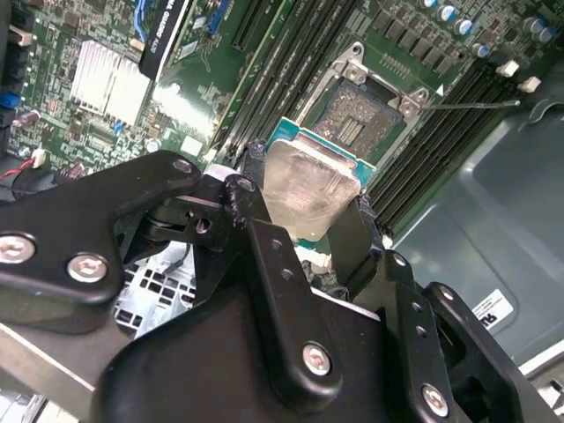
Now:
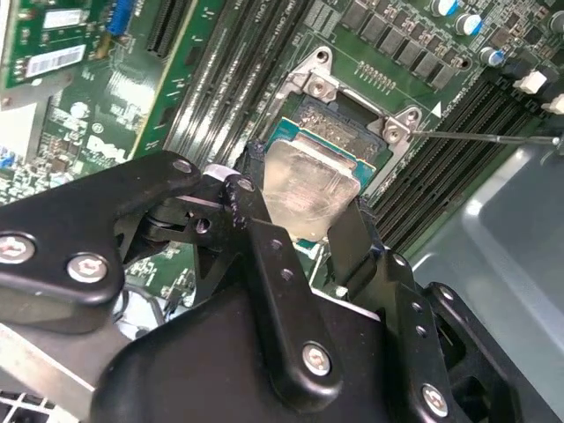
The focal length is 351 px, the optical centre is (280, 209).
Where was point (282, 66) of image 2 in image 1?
[327, 57]
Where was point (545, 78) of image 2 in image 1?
[518, 65]
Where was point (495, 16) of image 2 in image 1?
[482, 21]
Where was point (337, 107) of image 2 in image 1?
[366, 88]
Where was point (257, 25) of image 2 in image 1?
[311, 27]
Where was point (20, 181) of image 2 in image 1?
[121, 146]
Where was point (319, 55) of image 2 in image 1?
[354, 49]
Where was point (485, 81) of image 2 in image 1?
[475, 68]
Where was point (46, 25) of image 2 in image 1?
[192, 28]
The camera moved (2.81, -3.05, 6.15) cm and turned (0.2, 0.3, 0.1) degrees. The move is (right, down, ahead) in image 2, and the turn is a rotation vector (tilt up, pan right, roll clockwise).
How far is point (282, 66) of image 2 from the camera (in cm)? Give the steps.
Match in image 1: (327, 57)
Lens distortion: small
With the camera's turn undone = (327, 57) rotated by (-0.2, -0.3, -0.1) degrees = (325, 58)
Shift in x = 325 - 282 = 43 px
Pixels from centre = 325 - 280 = 45 px
Depth = (focal length * move right - pixels from centre * move ahead) / shift = (351 * 2.81 - 45 * 6.15) / 43 = (986.31 - 276.75) / 43 = 709.56 / 43 = 16.5 cm
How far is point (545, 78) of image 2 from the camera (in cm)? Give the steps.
Match in image 1: (518, 65)
Lens distortion: small
With the camera's turn undone = (518, 65) rotated by (-0.2, -0.3, -0.1) degrees = (515, 67)
Shift in x = 515 - 545 = -30 px
Pixels from centre = 515 - 280 = 235 px
Depth = (focal length * move right - pixels from centre * move ahead) / shift = (351 * 2.81 - 235 * 6.15) / (-30) = (986.31 - 1445.25) / (-30) = -458.94 / (-30) = 15.3 cm
